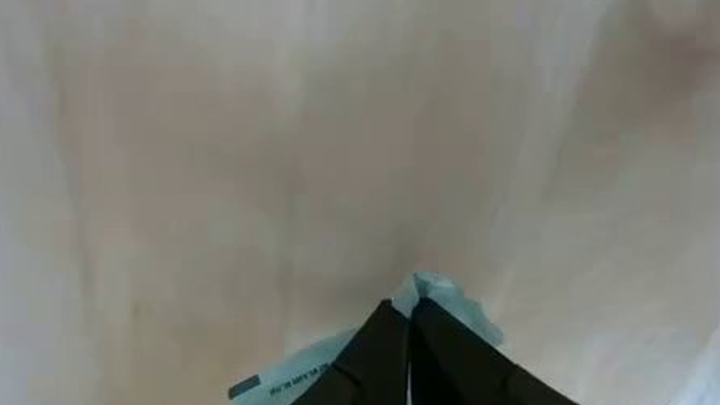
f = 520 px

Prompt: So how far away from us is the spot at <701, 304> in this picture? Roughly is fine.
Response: 4 inches

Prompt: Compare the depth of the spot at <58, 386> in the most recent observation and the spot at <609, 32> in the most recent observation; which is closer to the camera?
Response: the spot at <609, 32> in the most recent observation

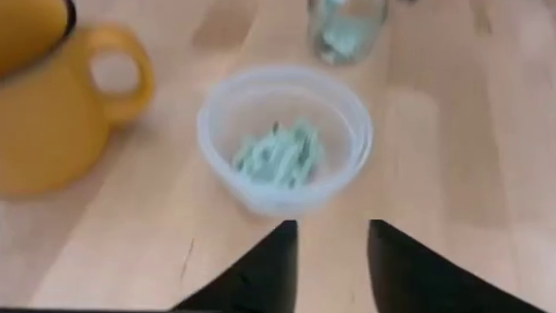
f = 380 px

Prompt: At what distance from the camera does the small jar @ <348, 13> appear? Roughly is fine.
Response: 14 inches

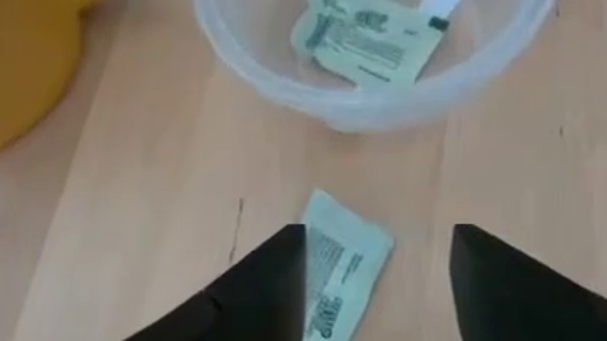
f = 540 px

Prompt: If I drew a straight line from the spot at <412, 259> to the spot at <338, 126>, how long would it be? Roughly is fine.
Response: 2 inches

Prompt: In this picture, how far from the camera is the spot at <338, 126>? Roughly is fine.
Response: 8 inches

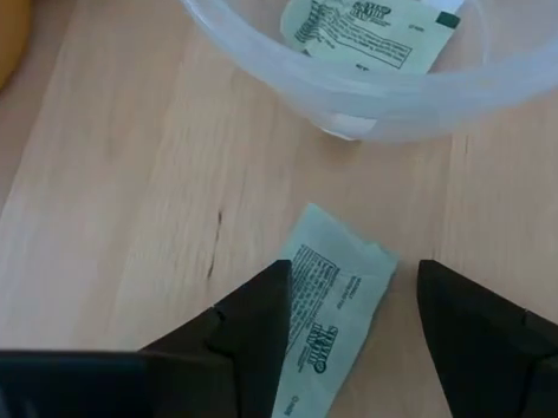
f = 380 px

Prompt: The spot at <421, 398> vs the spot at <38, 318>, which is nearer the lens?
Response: the spot at <421, 398>

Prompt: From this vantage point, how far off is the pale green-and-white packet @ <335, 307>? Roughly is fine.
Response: 4 inches

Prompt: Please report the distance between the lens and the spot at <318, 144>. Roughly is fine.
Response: 5 inches

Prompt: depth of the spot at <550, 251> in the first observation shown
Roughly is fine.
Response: 4 inches

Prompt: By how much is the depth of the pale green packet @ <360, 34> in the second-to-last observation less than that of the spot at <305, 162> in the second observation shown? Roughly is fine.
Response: 3 inches

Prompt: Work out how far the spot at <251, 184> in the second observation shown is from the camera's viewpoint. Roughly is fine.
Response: 8 inches

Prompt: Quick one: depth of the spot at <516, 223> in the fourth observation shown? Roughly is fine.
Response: 4 inches

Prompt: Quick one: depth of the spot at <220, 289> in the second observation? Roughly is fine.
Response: 3 inches

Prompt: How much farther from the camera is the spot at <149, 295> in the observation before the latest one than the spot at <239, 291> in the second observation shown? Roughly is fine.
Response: 5 inches

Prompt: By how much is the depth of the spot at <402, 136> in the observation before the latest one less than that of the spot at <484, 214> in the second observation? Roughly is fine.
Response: 3 inches

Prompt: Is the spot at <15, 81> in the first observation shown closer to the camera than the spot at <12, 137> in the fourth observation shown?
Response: yes

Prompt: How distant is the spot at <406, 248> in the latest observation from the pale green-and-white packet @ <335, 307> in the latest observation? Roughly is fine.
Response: 1 inch

